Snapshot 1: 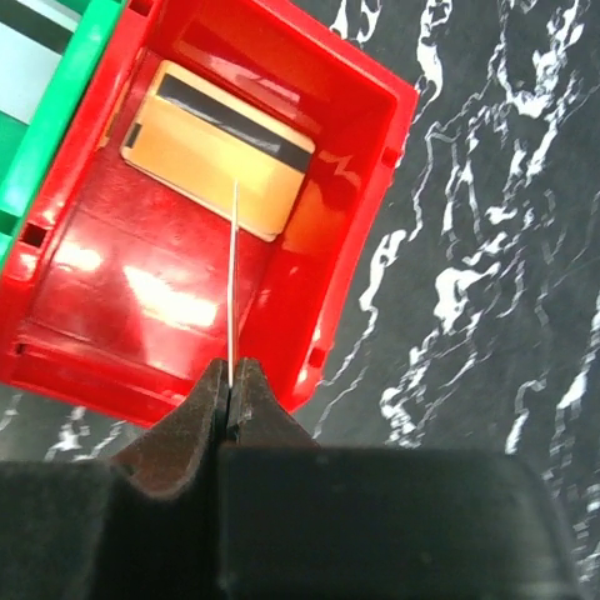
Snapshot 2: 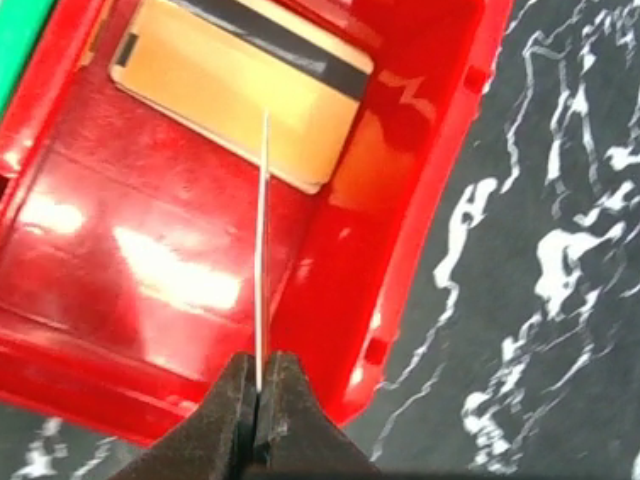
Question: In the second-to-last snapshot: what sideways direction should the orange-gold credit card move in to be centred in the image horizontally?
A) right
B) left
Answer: A

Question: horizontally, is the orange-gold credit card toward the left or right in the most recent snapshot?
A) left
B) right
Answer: A

